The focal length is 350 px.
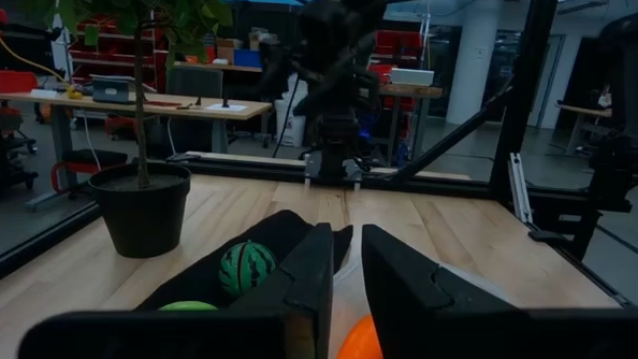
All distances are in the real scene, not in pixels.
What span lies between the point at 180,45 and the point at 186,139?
230.8 cm

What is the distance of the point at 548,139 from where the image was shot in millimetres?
5079

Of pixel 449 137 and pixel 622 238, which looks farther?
pixel 622 238

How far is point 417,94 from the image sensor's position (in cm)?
231.5

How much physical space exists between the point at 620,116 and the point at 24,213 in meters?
3.264

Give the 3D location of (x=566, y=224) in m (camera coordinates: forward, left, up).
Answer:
(0.776, -0.556, -0.100)

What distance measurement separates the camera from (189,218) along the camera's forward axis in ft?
1.861

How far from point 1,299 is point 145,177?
18.9 centimetres

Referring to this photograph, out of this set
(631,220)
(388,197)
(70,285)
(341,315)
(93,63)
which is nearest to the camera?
(341,315)

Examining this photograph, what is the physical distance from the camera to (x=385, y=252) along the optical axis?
83 mm

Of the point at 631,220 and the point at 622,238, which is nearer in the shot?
the point at 622,238

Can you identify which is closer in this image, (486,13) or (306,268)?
(306,268)

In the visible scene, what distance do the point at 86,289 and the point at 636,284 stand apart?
275.1cm

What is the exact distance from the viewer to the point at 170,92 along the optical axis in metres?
3.096

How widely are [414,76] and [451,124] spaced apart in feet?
10.722

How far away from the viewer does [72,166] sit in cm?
274.0

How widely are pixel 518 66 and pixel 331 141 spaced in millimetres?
404

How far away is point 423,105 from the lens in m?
2.572

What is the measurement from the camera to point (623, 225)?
2.878m

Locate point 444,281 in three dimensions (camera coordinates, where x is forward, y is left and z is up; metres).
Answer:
(0.068, -0.025, -0.020)

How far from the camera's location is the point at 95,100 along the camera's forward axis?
2.292 meters

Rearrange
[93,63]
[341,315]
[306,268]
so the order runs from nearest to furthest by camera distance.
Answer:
[306,268] < [341,315] < [93,63]

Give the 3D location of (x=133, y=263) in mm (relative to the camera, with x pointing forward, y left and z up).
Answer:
(435, 234, -107)
